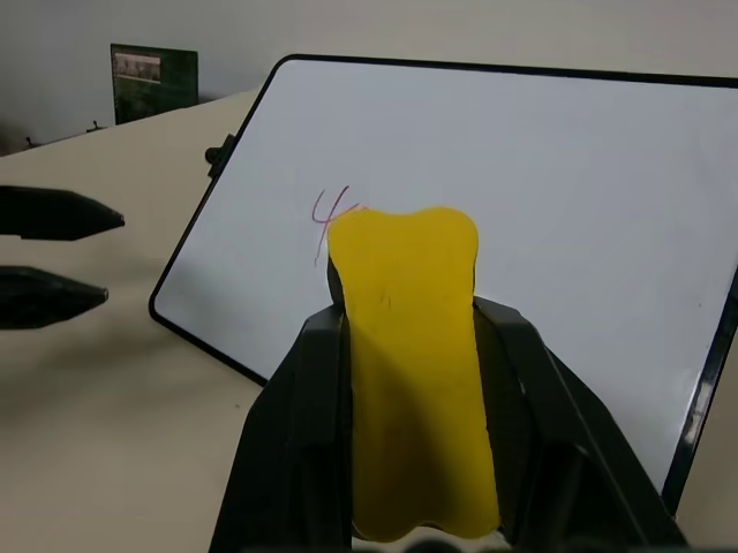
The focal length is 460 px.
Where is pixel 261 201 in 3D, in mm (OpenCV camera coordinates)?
(-63, -47, 283)

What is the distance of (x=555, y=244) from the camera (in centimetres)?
19.6

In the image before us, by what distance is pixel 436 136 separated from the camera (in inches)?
9.77

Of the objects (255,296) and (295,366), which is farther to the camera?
(255,296)

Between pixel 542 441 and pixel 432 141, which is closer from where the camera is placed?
pixel 542 441

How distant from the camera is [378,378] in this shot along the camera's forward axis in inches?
3.26

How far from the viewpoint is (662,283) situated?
17.2cm

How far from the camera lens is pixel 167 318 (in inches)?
11.16

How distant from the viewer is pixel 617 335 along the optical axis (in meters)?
0.172

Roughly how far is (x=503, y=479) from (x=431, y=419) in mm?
15

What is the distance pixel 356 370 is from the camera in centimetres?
8.3

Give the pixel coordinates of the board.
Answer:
[531,219]

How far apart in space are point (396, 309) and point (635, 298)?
130mm

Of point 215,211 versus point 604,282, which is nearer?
point 604,282

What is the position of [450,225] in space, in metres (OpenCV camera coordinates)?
(0.020, -0.012, 0.104)

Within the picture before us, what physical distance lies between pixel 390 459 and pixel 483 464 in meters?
0.016

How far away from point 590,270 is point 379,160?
0.421ft

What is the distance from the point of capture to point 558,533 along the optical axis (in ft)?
0.213
